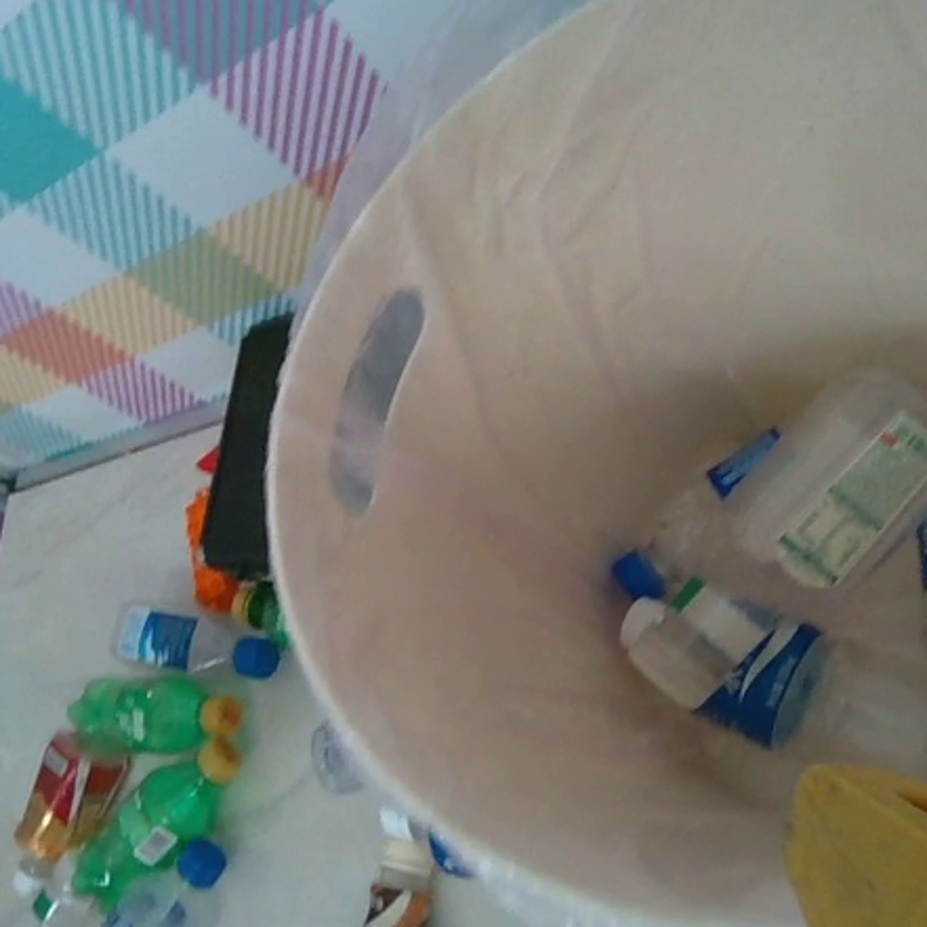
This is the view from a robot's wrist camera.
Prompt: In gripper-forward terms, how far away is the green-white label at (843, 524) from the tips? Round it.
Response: 9 in

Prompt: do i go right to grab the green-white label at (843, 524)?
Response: Yes

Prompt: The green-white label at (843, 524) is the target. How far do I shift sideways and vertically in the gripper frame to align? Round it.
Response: Right: 8 in; down: 3 in

